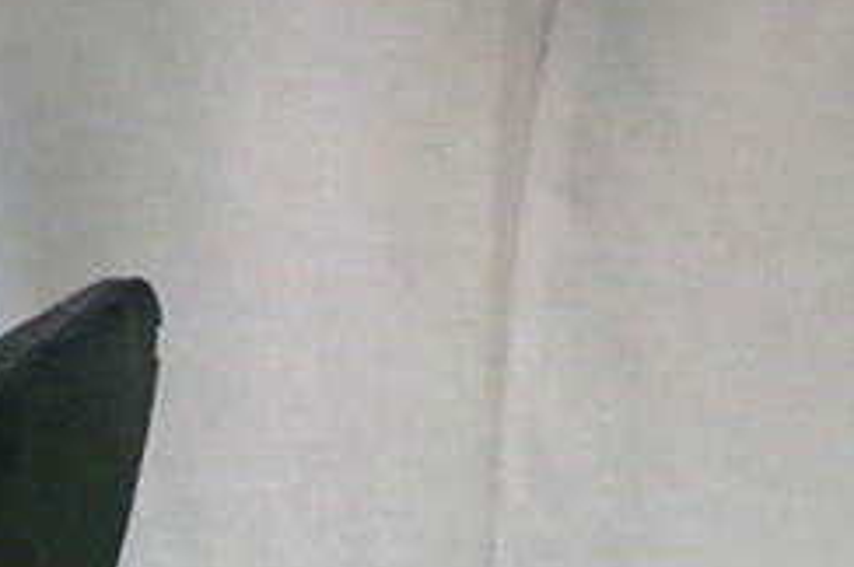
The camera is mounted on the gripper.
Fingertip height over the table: 2.8 inches
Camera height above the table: 7.4 inches
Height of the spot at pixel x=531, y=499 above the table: 0.0 inches
